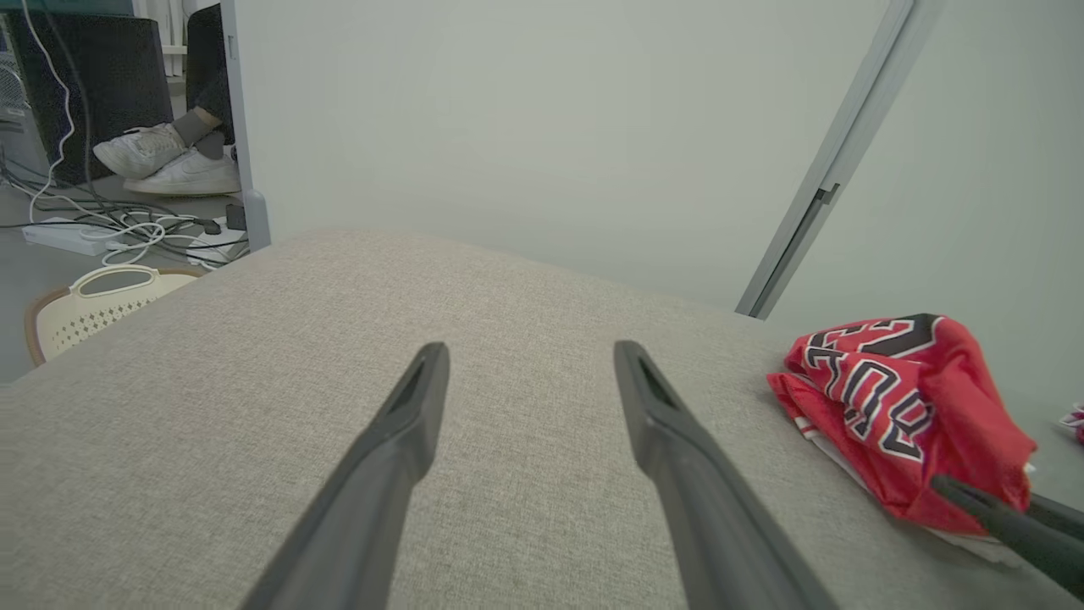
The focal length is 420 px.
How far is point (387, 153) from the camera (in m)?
0.73
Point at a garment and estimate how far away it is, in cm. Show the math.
Position in the image: (898, 407)
Endpoints: (863, 487), (982, 353)
Span in the image = √((982 - 863)² + (487 - 353)²) = 179 px
True span ≈ 11.0 cm
Depth = focal length × true span / span in the image = 420 × 11.0 / 179 = 25.8 cm
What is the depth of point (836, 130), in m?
0.62
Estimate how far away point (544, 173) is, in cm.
70.9
